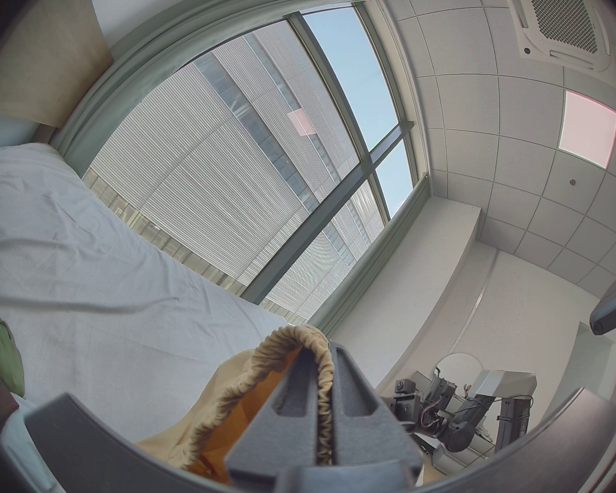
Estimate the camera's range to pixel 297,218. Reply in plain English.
From the viewpoint of this photo, pixel 297,218 is 5.1 feet away.
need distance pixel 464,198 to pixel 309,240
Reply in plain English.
The straight-line distance between pixel 464,198 and pixel 309,240 is 7.4 feet.
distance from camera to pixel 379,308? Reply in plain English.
Pixel 379,308 sits 6.4 feet from the camera.
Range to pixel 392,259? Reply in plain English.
The z-distance from the camera to pixel 392,259 is 7.3 feet.
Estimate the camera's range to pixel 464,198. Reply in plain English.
Pixel 464,198 has a depth from the camera of 6.6 feet.
